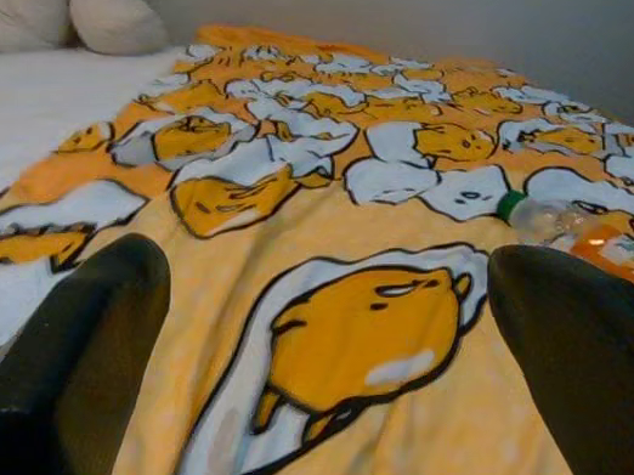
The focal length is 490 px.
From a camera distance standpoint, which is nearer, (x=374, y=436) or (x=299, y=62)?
(x=374, y=436)

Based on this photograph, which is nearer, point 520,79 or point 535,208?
point 535,208

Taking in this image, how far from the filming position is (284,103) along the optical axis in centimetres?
76.9

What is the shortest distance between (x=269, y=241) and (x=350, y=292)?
0.288ft

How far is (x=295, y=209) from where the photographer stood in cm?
45.5

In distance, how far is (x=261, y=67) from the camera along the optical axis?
0.98m

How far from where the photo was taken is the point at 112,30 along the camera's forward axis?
3.412 feet

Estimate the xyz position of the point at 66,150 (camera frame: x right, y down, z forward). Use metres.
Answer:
(-0.288, -0.100, 0.548)

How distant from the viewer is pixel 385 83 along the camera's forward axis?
0.95m

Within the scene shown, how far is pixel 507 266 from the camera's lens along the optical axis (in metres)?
0.10

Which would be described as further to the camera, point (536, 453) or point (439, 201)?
point (439, 201)

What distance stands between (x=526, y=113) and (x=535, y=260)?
0.81 metres

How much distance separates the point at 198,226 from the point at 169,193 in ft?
0.20

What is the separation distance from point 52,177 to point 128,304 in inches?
18.76

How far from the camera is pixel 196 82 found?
0.86m

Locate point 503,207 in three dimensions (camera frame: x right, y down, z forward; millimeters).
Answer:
(167, -27, 452)

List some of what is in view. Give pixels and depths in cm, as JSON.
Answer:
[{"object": "bottle", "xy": [584, 233], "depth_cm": 39.9}]

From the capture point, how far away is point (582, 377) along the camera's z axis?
0.255 feet
